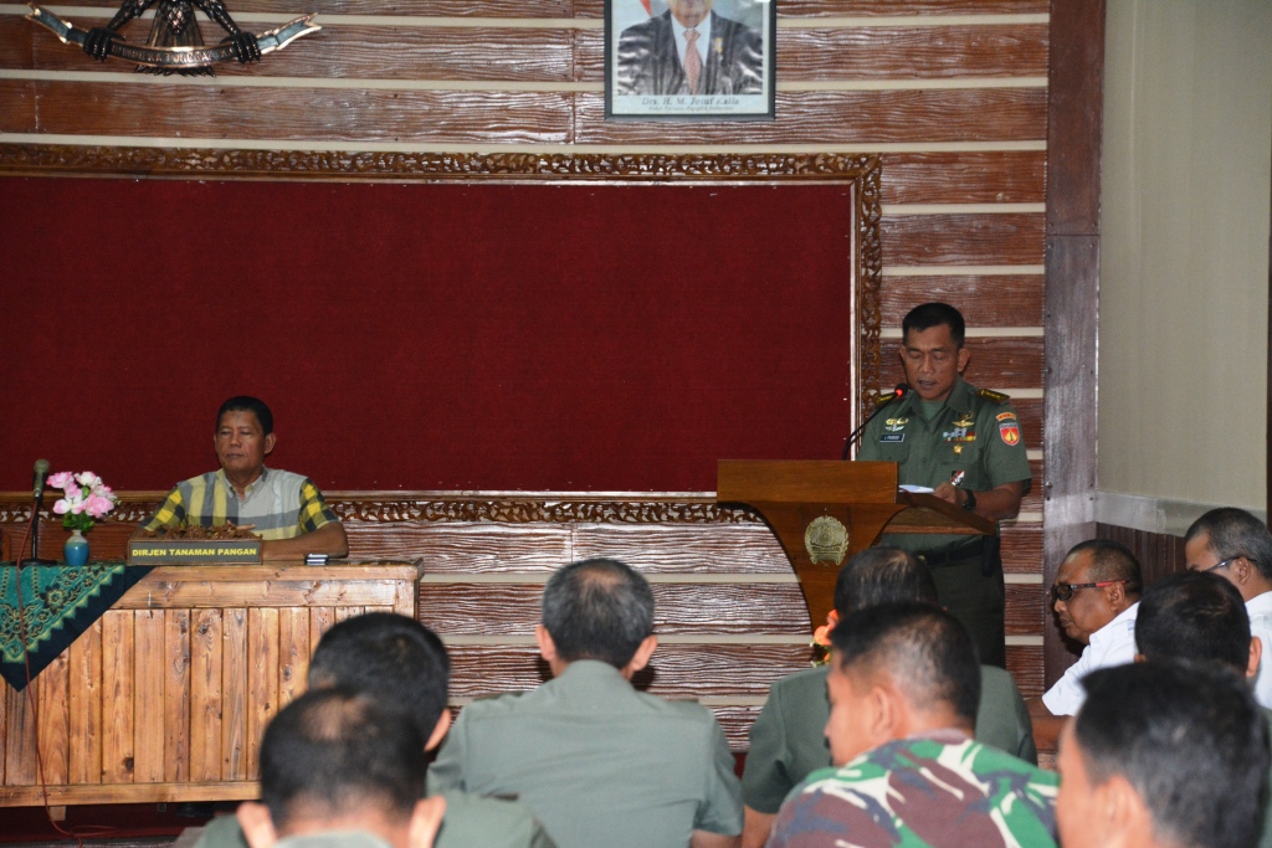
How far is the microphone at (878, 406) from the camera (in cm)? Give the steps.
Edge pixels: (907, 384), (840, 458)
Physical size across the line of sight ≈ 27.6 cm
Apparent size = √((907 − 840)² + (458 − 384)²) = 100 px
Focal length ≈ 8980 px
Depth = focal length × physical size / apparent size = 8980 × 27.6 / 100 = 2478.5 cm
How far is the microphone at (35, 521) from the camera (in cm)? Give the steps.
Edge pixels: (39, 459), (39, 565)
Physical size across the line of sight ≈ 32.5 cm
Apparent size = 565 − 459 = 106 px
Depth = focal length × physical size / apparent size = 8980 × 32.5 / 106 = 2753.3 cm
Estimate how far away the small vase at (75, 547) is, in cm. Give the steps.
Edge pixels: (76, 529), (76, 566)
Physical size across the line of sight ≈ 11.4 cm
Apparent size = 566 − 529 = 37 px
Depth = focal length × physical size / apparent size = 8980 × 11.4 / 37 = 2766.8 cm
